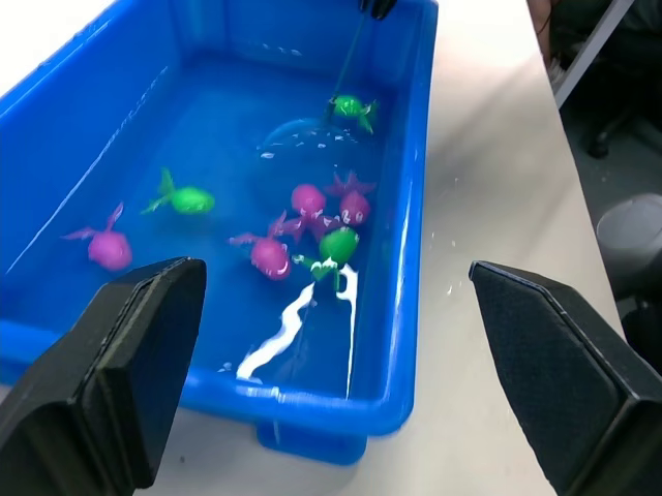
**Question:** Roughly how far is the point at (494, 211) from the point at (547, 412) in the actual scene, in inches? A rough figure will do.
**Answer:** 9 inches.

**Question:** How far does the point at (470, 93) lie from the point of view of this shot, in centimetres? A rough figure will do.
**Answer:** 36 centimetres.

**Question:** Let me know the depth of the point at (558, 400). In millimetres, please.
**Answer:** 67 millimetres.

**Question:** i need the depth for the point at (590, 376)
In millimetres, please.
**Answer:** 61 millimetres.

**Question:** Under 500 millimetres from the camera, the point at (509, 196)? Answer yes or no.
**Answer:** Yes.

